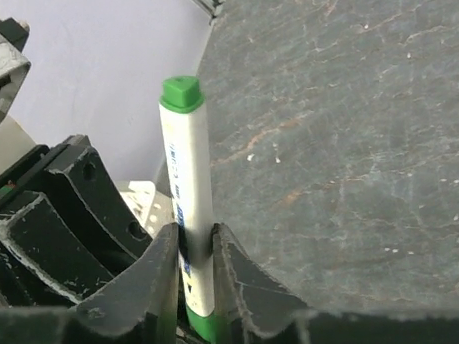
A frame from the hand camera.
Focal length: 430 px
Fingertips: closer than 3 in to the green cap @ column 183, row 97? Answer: yes
